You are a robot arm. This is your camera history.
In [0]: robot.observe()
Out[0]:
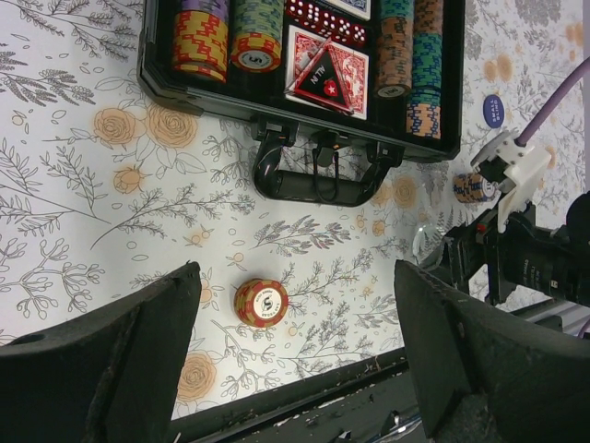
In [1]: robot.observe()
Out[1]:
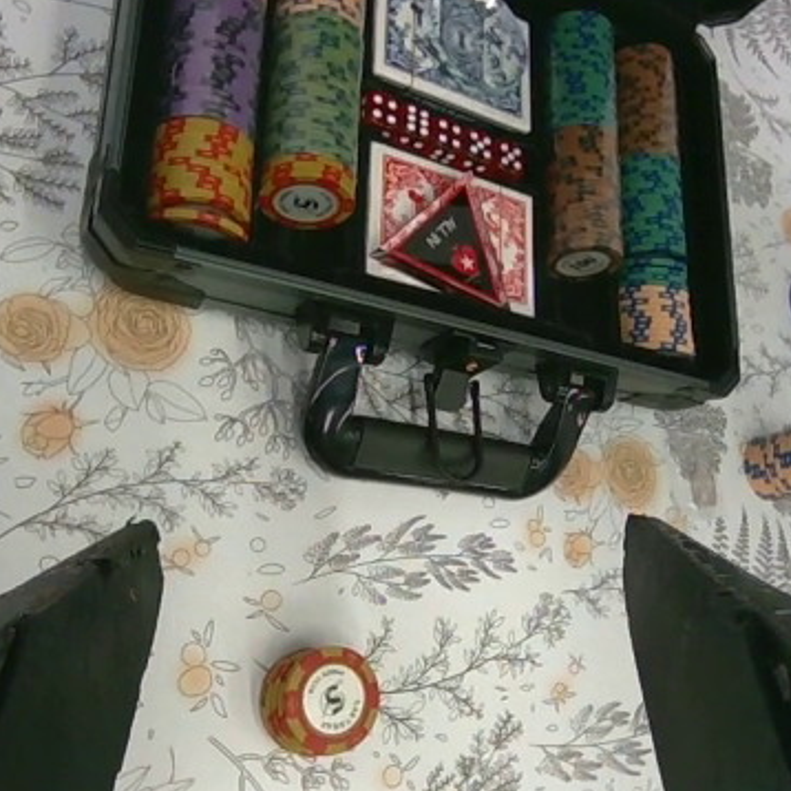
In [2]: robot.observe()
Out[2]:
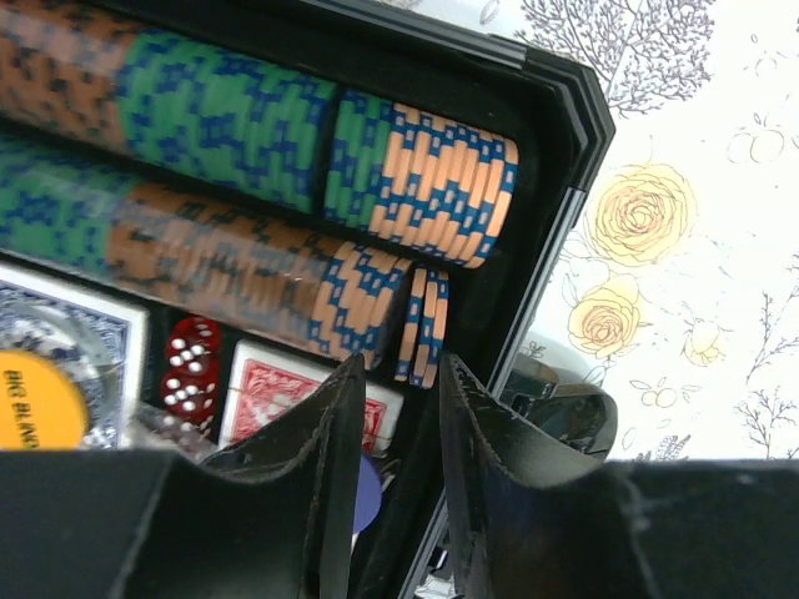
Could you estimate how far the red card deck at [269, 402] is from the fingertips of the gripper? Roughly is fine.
About 0.07 m
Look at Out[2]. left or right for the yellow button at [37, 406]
Left
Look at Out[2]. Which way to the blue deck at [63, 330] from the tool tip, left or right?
Left
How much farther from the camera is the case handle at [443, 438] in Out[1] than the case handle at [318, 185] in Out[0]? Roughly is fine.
0.05 m
